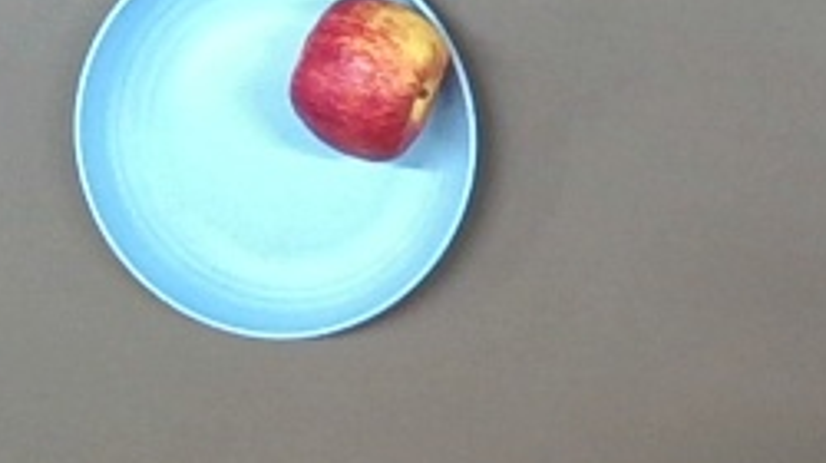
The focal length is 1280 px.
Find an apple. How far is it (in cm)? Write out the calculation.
Position in the image: (371, 67)
Endpoints: (337, 150), (399, 0)
Apparent span = √((399 − 337)² + (150 − 0)²) = 162 px
Physical span ≈ 7.3 cm
Depth = focal length × physical span ÷ apparent span = 1280 × 7.3 ÷ 162 = 57.7 cm
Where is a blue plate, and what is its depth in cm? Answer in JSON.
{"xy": [275, 236], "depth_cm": 65.0}
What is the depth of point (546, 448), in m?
0.668
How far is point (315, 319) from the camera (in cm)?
64.5
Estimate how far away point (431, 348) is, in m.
0.663
